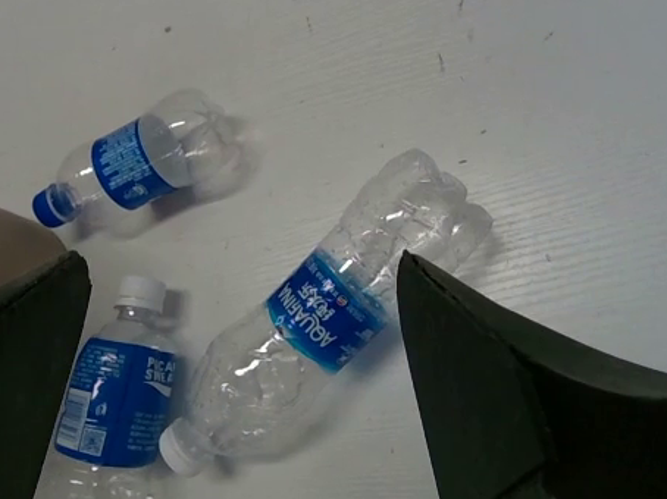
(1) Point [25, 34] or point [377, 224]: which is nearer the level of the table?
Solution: point [25, 34]
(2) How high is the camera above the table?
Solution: 13.6 in
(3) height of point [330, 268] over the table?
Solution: 2.3 in
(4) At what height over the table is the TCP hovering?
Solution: 8.4 in
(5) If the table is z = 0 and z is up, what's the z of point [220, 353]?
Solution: 1.9 in
